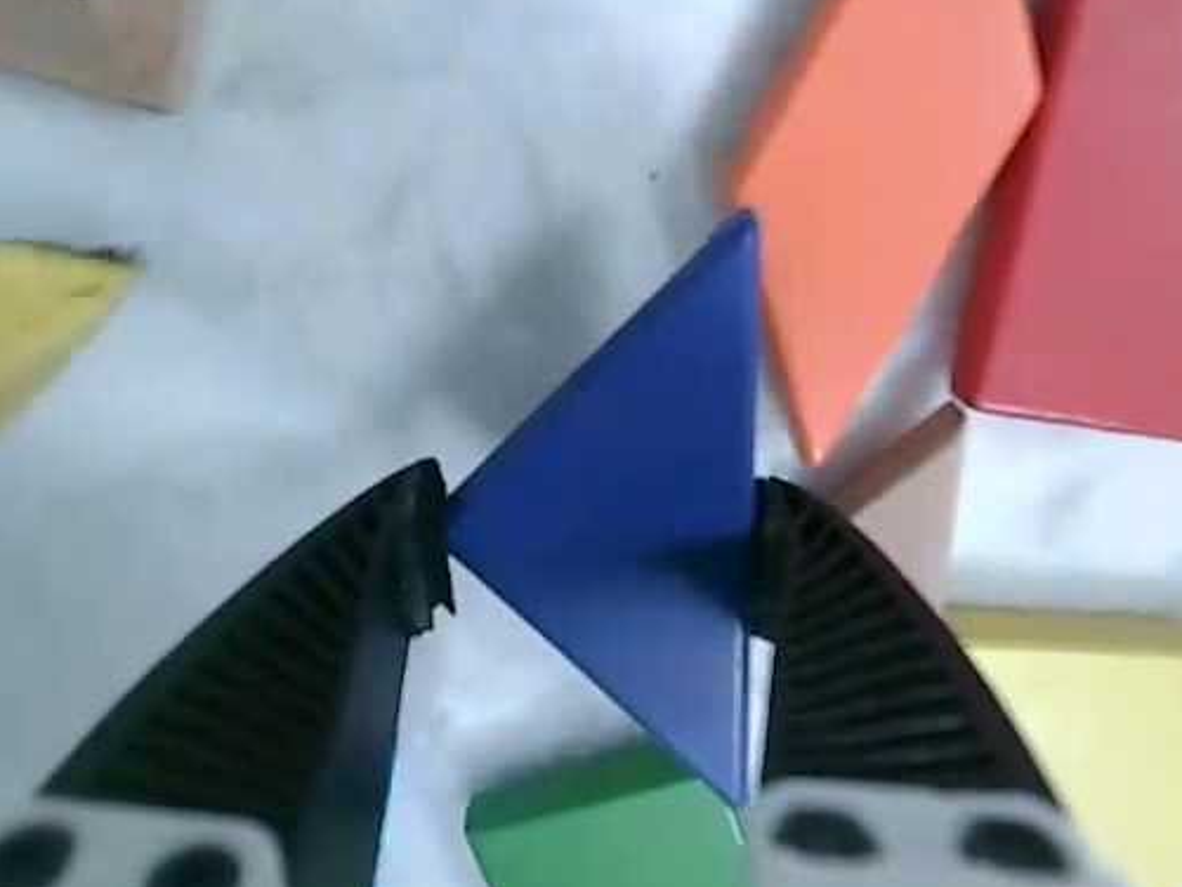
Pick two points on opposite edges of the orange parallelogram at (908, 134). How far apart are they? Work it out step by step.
Physical span ≈ 2.6 cm
Endpoints: (786, 65), (991, 181)
Apparent span = √((991 − 786)² + (181 − 65)²) = 236 px
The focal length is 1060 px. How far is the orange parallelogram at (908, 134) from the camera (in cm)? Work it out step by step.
Depth = focal length × physical span ÷ apparent span = 1060 × 2.6 ÷ 236 = 11.7 cm
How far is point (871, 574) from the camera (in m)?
0.103
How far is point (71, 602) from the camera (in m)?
0.134
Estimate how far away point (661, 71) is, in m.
0.114
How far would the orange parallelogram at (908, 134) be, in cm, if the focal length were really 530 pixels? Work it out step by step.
Depth = focal length × physical span ÷ apparent span = 530 × 2.6 ÷ 236 = 5.8 cm
